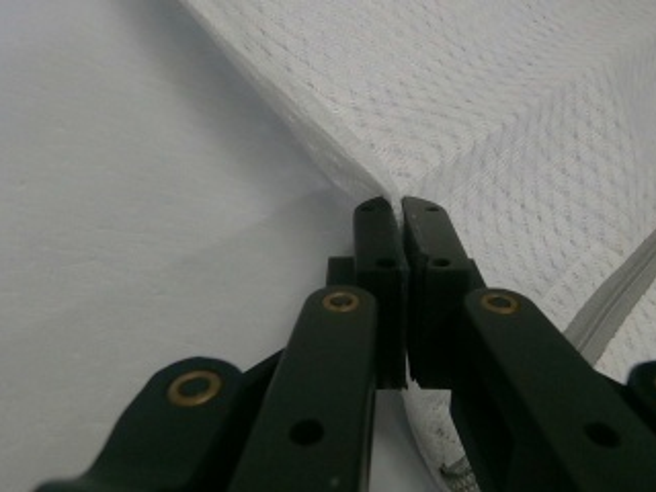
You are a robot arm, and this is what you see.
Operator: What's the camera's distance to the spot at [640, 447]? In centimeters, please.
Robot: approx. 4.6 centimeters
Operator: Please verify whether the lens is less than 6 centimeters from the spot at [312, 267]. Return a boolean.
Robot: false
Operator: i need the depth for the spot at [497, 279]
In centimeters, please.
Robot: approx. 15.6 centimeters
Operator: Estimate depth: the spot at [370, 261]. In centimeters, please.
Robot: approx. 8.5 centimeters
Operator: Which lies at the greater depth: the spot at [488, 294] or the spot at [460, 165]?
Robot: the spot at [460, 165]
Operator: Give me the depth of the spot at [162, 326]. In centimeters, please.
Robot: approx. 12.2 centimeters
